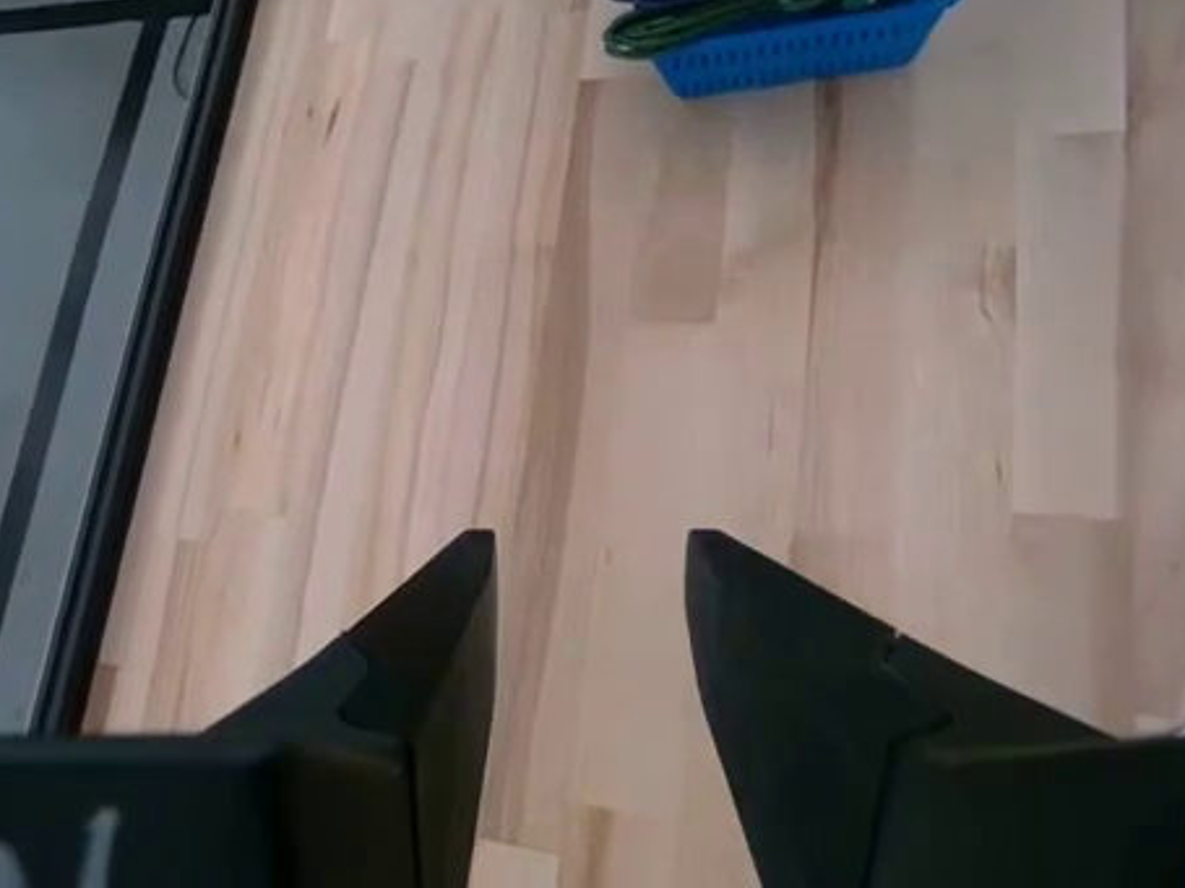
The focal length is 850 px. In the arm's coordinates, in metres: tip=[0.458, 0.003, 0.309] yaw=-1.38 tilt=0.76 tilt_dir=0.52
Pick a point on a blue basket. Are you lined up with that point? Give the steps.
Blue basket: at (852, 42)
Going straight down, the gripper lands at: (742, 693)
Gap right in the image: about 0.084 m
Gap up in the image: about 0.302 m
Image right, in the arm's axes = (cos(yaw), sin(yaw)) = (cos(-1.38), sin(-1.38)) = (0.190, -0.982)
Image up, in the arm's axes = (-sin(yaw), cos(yaw)) = (0.982, 0.190)
Move = gap right * image right + gap up * image up = 0.084 * (0.190, -0.982) + 0.302 * (0.982, 0.190) = (0.313, -0.025) m
Goal = tip + move = (0.458, 0.003) + (0.313, -0.025) = (0.771, -0.022) m
Length of the move = sqrt(0.313^2 + (-0.025)^2) = 0.314 m
Lined up (within 0.02 m)? 0.314 >= 0.02, so no
